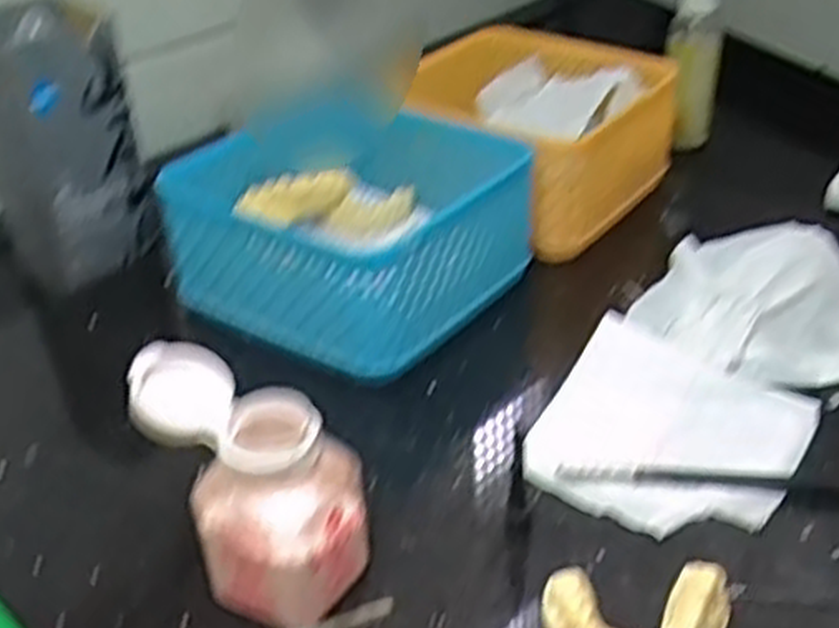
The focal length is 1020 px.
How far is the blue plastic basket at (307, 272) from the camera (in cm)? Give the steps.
Edges: (162, 227), (531, 227)
Physical span: about 17.5 cm
Apparent span = 531 - 162 = 369 px
Depth = focal length * physical span / apparent span = 1020 * 17.5 / 369 = 48.4 cm
